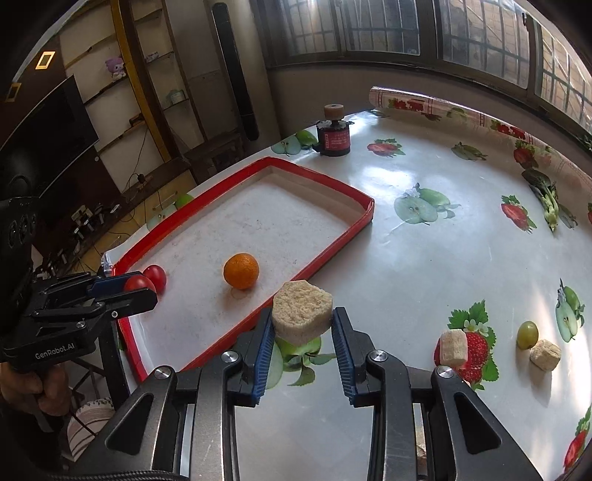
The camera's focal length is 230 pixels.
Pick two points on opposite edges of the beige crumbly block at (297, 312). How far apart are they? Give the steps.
True size ~ 3.2 cm
Opposite edges: (272, 300), (328, 328)
Size in the image = sqrt((328 - 272)**2 + (328 - 300)**2) = 63 px
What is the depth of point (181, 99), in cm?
136.8
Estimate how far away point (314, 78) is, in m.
1.363
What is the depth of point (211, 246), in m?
0.269
